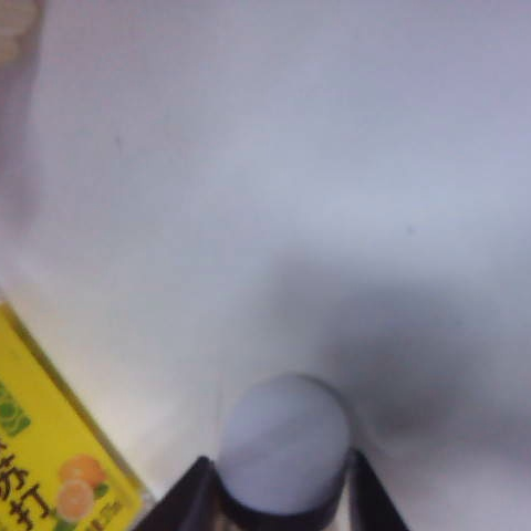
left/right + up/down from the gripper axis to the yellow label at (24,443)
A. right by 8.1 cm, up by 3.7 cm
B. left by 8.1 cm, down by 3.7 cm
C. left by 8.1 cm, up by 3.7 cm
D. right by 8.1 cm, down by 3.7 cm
B.

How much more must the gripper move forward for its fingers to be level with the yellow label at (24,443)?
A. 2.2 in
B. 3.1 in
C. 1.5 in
C.

